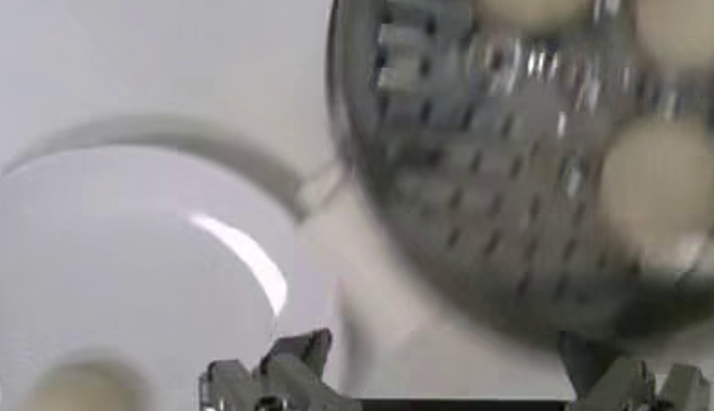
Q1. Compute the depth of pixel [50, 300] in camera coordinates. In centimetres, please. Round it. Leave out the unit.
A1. 47

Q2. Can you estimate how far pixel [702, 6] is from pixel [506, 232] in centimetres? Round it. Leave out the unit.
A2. 16

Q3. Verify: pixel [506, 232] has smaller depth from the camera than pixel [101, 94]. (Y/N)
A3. Y

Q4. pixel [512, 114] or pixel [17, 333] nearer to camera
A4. pixel [512, 114]

